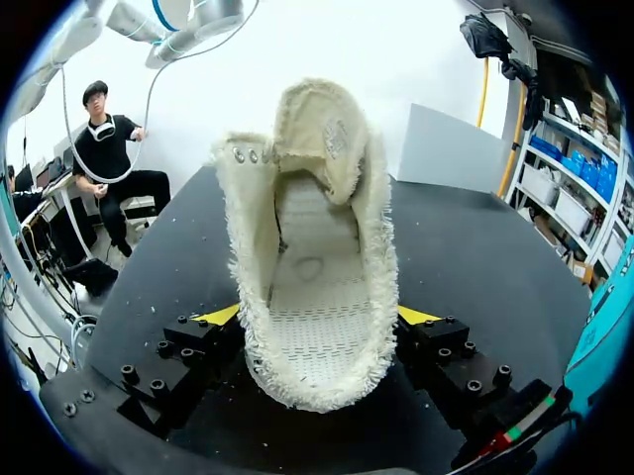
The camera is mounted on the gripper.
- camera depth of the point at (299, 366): 0.078 m
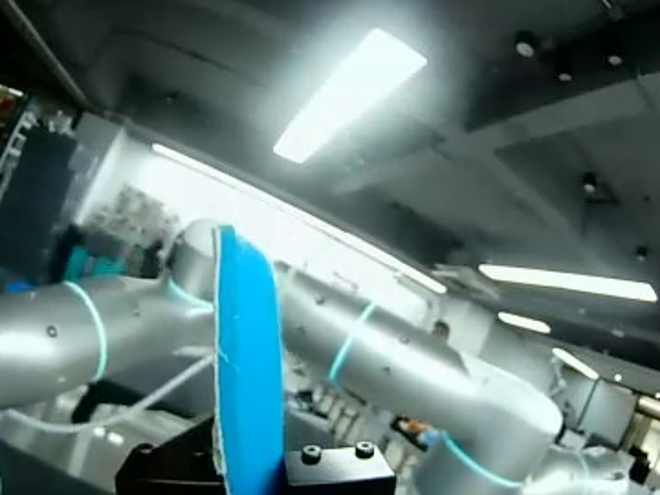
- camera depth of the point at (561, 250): 3.760 m
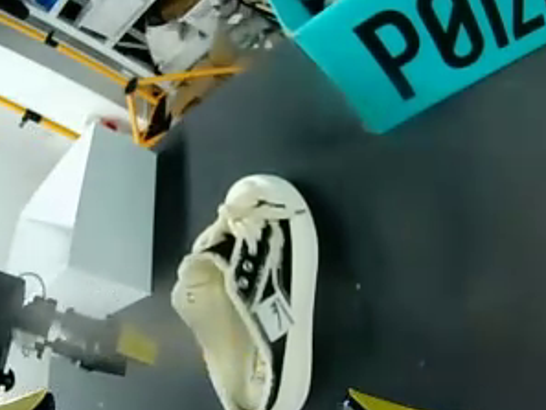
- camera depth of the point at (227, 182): 0.540 m
